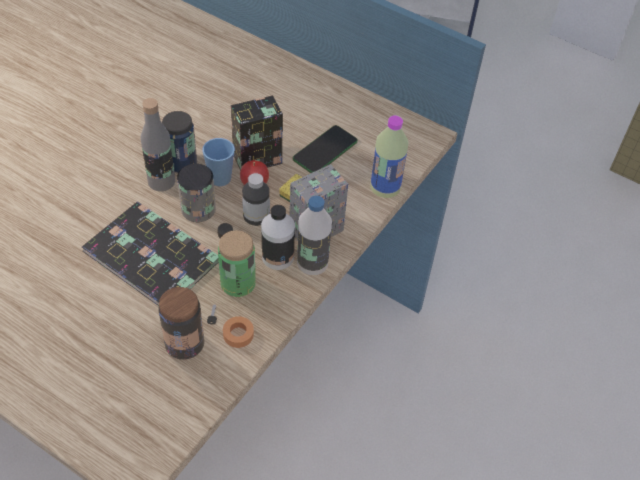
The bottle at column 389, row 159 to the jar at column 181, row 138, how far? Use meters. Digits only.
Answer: 0.44
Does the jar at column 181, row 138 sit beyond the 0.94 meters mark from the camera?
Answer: yes
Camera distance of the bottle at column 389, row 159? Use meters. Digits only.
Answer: 1.81
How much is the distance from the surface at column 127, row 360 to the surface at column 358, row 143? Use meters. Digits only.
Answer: 0.74
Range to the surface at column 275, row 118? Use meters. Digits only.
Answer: 1.83
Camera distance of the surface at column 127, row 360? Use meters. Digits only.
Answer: 1.62
